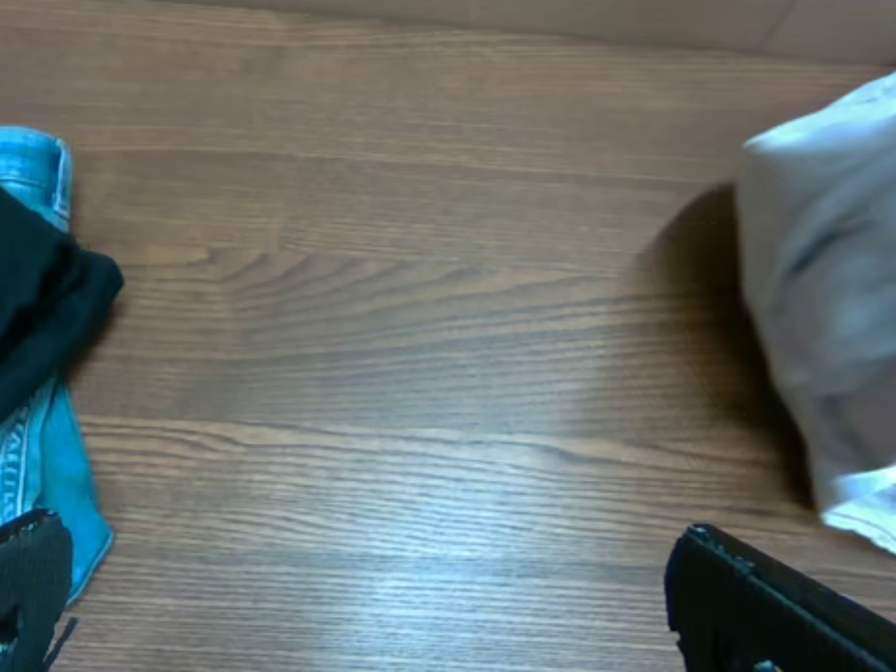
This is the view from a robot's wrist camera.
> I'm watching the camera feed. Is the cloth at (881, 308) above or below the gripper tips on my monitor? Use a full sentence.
In the camera image, the cloth at (881, 308) is above the gripper tips.
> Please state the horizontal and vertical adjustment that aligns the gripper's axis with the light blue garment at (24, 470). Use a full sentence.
In the gripper's own frame, pointing the fingers straight at the light blue garment at (24, 470) calls for a shift of 17.9 cm to the left and 13.7 cm down.
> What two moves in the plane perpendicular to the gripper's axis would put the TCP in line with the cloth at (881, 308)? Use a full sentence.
The alignment correction needed for the cloth at (881, 308) in the end effector's frame is 25.3 cm to the right and 5.9 cm down.
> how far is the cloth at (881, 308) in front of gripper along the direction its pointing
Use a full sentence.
Along the tool axis, the cloth at (881, 308) sits beyond the tool tip by 21.4 cm.
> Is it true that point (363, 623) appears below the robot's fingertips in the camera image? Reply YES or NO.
YES.
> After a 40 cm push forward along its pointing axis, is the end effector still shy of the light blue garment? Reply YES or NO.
NO.
